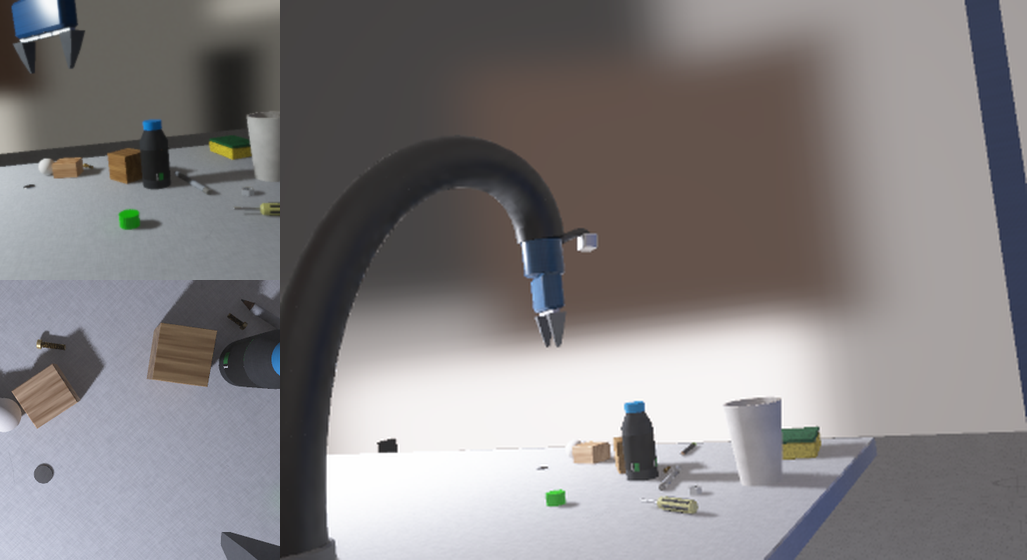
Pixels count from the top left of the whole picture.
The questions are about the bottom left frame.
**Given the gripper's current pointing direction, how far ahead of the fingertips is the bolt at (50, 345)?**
approx. 193 mm

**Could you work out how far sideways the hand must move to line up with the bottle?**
right by 119 mm

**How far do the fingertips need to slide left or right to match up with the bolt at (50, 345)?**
left by 59 mm

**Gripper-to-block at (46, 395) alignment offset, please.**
left by 60 mm / up by 56 mm

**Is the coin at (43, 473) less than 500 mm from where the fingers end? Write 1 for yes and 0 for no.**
1

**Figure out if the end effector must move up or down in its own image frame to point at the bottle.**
up

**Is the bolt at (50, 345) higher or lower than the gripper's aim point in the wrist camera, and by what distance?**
up by 104 mm

